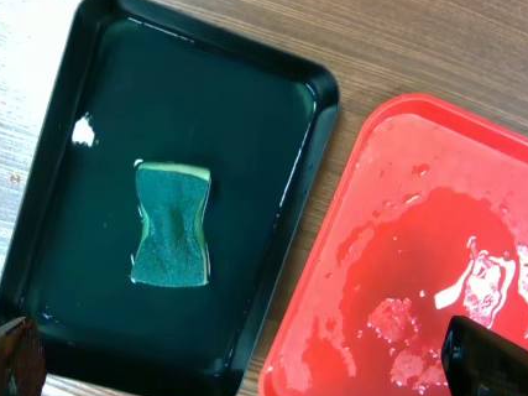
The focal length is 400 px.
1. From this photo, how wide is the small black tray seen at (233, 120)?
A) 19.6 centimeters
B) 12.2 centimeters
A) 19.6 centimeters
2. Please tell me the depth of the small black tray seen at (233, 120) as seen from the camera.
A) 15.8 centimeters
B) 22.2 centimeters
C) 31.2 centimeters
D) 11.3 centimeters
C) 31.2 centimeters
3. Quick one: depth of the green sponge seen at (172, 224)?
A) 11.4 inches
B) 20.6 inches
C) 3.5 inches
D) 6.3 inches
A) 11.4 inches
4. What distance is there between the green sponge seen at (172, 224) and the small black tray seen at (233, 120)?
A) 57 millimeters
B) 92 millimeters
B) 92 millimeters
